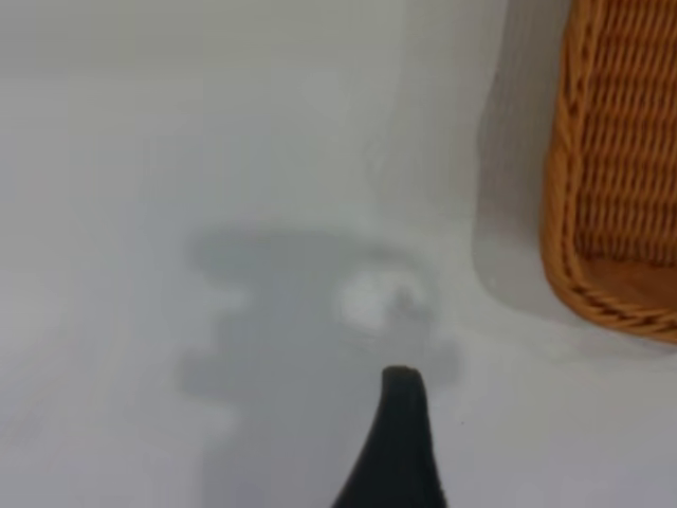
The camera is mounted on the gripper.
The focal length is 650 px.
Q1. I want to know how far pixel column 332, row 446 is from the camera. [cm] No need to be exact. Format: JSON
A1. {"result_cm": 39}

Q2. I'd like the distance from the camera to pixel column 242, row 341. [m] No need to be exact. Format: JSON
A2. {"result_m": 0.39}

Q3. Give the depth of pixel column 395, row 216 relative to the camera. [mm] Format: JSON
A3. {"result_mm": 394}

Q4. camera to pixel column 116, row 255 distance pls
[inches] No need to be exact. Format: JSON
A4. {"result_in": 15}

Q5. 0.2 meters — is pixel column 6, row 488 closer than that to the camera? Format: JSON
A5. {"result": false}

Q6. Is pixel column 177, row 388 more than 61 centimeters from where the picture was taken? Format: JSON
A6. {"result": false}

